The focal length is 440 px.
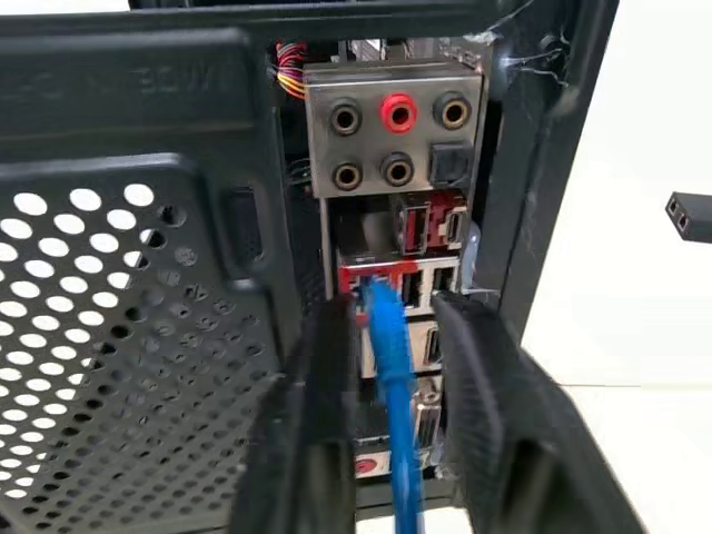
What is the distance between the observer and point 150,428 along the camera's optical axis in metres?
0.134

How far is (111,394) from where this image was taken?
0.403ft

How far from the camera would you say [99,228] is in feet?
0.304

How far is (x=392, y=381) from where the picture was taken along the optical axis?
0.091 metres

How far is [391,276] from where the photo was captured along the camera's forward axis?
0.115 metres

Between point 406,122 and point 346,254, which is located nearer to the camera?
point 406,122

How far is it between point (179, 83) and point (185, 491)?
139 millimetres

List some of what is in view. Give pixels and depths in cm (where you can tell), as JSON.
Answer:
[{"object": "port", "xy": [358, 279], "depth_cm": 11.5}, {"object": "blue ethernet cable", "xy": [389, 379]}]

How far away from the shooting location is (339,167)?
0.311ft

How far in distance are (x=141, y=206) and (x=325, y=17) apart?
0.171 feet

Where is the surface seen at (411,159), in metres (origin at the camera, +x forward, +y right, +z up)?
(0.098, 0.014, 0.024)

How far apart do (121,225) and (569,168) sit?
99mm

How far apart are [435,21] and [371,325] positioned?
0.212 feet

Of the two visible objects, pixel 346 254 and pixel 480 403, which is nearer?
pixel 480 403

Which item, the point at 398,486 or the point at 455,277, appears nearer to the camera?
the point at 398,486

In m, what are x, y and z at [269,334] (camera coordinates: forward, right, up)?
(0.117, -0.021, -0.018)

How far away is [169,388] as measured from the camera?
125mm

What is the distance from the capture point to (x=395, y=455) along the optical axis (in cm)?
7.7
